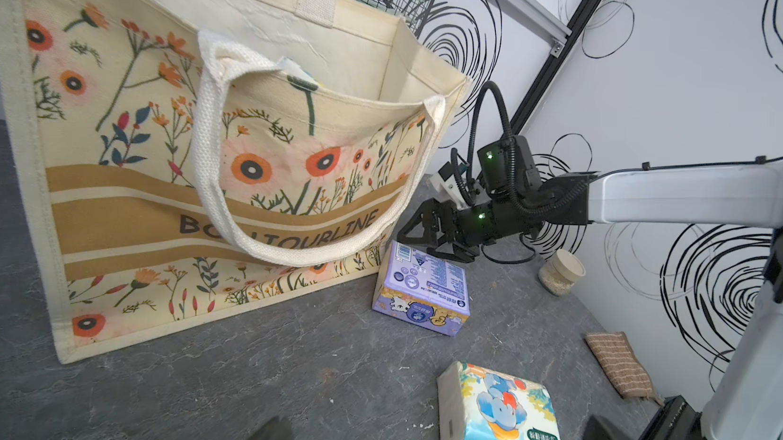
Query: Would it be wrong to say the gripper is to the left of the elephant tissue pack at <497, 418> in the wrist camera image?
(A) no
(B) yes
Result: A
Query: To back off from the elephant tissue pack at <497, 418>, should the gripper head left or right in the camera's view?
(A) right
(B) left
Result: B
